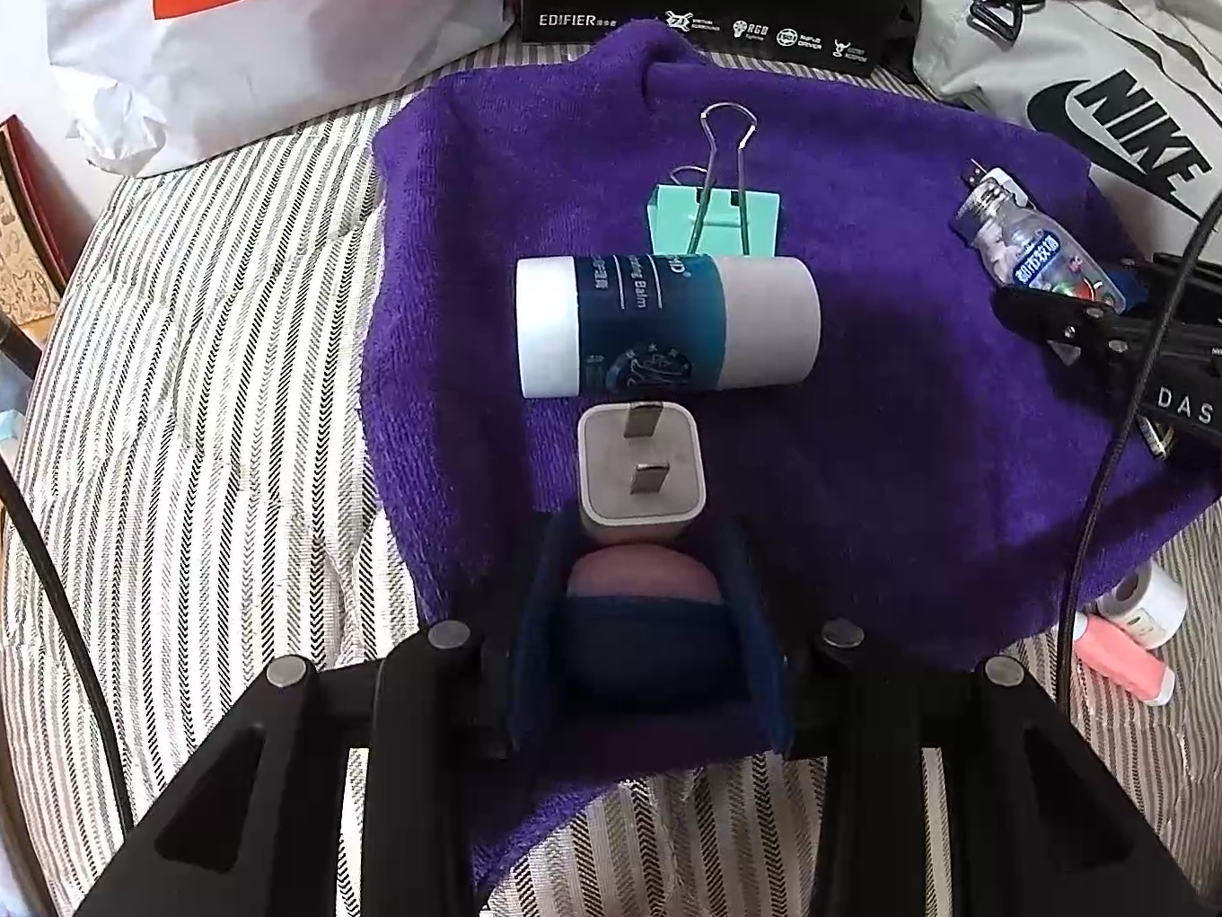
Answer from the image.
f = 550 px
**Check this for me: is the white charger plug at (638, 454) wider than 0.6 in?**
yes

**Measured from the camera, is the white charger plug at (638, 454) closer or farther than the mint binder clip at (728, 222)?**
closer

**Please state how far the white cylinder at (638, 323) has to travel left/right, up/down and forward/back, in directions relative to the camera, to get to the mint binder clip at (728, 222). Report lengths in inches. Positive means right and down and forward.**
1.1, -1.5, 1.8

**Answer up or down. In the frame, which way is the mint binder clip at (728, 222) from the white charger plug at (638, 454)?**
up

